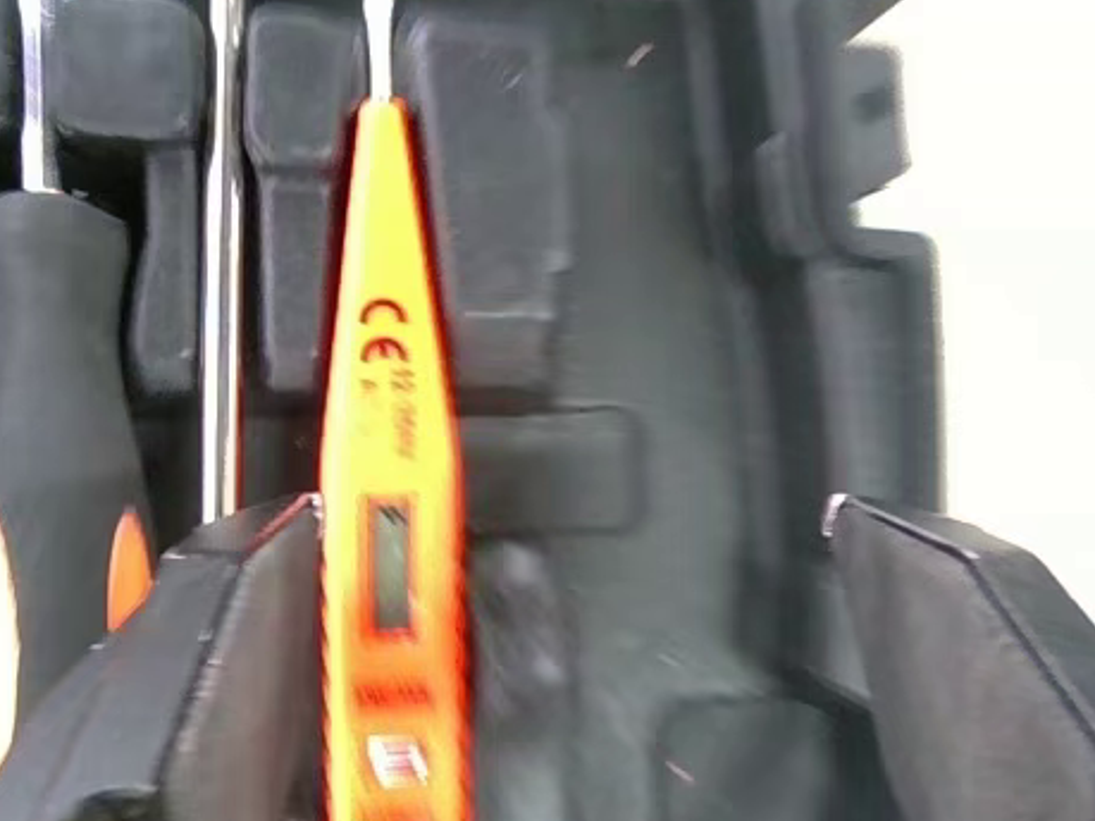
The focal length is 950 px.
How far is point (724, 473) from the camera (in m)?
0.146
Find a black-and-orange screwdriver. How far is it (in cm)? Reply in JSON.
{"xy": [44, 564], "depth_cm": 10.5}
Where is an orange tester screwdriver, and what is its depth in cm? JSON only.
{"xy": [394, 612], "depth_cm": 11.4}
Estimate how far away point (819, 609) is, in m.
0.132
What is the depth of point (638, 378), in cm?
14.5
